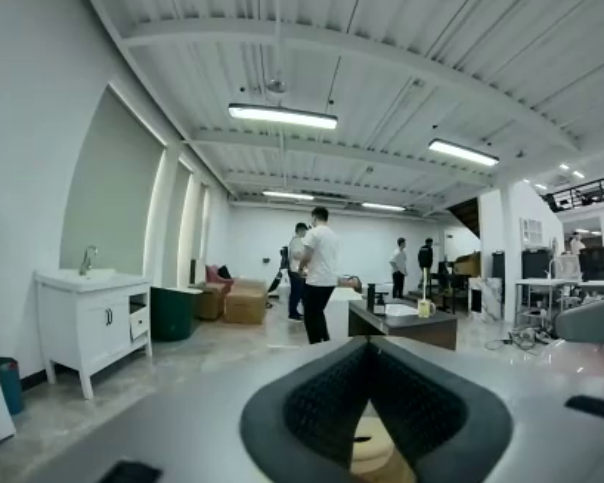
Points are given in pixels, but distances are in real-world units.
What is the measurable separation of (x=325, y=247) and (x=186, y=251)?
3069 mm

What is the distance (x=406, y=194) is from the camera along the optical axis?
467.4 cm

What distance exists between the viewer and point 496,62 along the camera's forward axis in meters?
1.15

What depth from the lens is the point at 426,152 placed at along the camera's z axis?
10.067ft

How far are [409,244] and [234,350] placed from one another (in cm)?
422.7

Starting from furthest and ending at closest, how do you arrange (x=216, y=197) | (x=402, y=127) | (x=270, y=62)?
(x=216, y=197) → (x=402, y=127) → (x=270, y=62)

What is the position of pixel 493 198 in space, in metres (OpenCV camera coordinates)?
(4.123, -0.936, 3.659)

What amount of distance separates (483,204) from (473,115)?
272.8 cm

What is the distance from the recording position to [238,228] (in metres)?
5.40

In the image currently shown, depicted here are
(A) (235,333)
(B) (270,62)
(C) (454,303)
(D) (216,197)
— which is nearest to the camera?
(B) (270,62)

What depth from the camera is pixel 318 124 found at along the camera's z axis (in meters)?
2.27

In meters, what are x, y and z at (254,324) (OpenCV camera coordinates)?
(-0.791, 1.321, 3.617)

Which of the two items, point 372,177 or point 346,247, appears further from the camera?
point 346,247

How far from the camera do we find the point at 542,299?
2.27 metres

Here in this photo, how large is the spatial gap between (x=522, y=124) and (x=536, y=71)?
0.99 m

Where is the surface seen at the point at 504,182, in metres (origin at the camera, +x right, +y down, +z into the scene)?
(3.663, -1.104, 2.951)

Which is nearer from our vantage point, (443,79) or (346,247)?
(443,79)

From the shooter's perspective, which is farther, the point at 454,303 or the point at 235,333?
the point at 454,303

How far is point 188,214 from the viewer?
4.15 meters

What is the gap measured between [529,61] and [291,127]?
291.4cm

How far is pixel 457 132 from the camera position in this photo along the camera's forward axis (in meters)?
2.33

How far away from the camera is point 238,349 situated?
99.90 inches

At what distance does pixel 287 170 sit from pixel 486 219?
442.1cm
